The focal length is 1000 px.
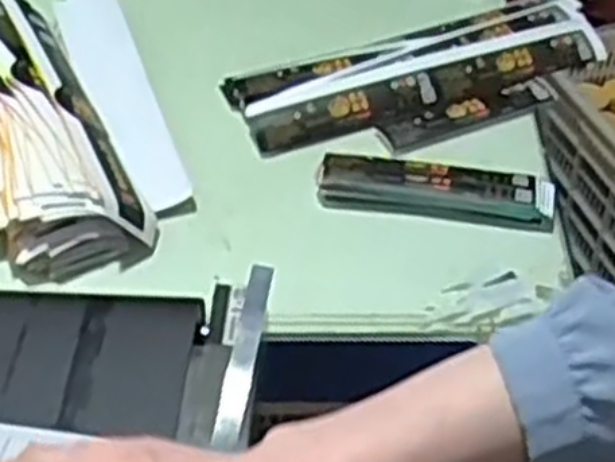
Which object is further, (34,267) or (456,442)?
(34,267)

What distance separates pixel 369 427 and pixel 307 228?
37.8 centimetres

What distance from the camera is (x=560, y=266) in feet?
2.630

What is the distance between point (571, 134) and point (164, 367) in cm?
86.2

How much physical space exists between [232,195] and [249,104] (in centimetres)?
10.7

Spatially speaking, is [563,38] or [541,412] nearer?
[541,412]

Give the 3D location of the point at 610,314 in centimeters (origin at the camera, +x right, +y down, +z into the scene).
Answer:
(14.5, 4.0, 47.3)

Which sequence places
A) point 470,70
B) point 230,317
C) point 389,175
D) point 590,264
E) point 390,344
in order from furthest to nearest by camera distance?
1. point 590,264
2. point 470,70
3. point 389,175
4. point 390,344
5. point 230,317

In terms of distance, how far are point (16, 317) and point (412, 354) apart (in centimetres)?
29.8

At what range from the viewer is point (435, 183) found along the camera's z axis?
0.855 meters

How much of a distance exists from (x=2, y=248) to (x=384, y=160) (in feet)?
1.078

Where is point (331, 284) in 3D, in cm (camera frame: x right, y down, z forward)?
(2.0, 4.3, 81.0)

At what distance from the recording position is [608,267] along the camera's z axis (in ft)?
4.622

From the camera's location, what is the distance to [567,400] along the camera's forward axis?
47.1 centimetres

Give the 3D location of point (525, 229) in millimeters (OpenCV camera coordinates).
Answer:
(184, -1, 838)

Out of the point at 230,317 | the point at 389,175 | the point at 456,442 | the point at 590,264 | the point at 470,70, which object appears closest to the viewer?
the point at 456,442

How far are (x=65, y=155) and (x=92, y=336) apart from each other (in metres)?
0.205

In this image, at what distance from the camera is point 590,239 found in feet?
4.704

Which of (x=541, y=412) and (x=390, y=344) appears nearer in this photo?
(x=541, y=412)

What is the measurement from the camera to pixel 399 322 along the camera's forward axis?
0.774 meters

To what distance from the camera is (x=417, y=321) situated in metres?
0.774

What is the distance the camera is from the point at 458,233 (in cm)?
83.8

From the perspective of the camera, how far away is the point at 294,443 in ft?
1.590
